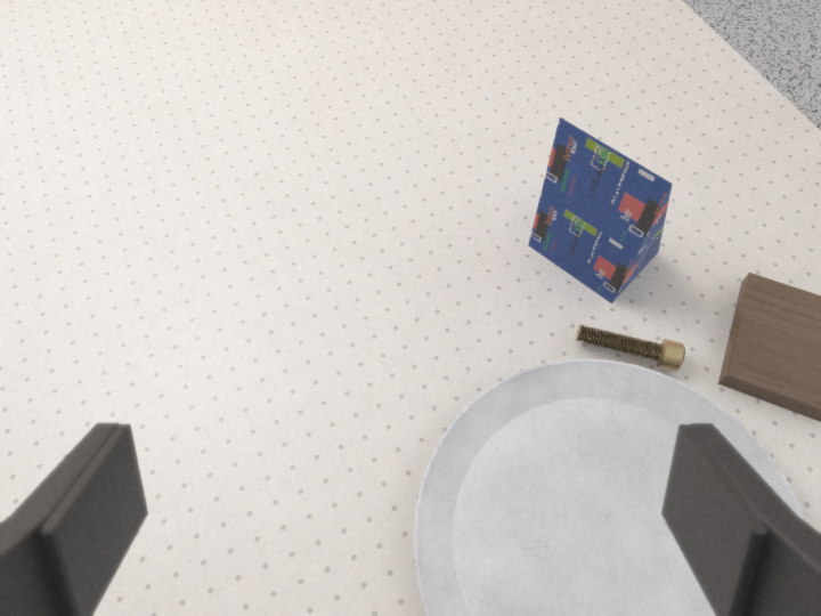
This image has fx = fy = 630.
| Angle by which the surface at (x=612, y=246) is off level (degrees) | 90° |
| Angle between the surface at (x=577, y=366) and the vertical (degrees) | 57° |
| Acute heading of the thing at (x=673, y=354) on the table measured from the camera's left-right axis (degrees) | 17° |
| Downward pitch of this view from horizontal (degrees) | 60° |
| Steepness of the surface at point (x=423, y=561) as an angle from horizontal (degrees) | 33° |
